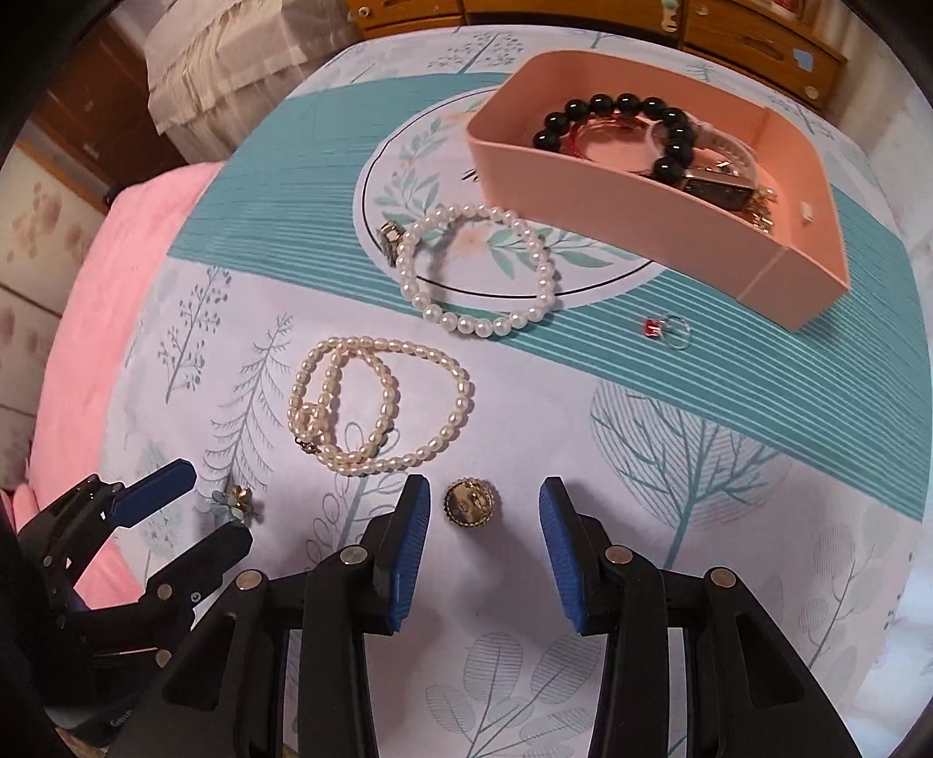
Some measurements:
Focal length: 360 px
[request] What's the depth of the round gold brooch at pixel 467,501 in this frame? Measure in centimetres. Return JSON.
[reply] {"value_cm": 13.3}
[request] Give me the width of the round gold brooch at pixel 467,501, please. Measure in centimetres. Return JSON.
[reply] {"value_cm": 1.9}
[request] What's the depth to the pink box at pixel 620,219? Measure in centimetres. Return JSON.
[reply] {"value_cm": 13.0}
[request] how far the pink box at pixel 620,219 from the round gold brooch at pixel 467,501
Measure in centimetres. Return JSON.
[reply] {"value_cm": 13.2}
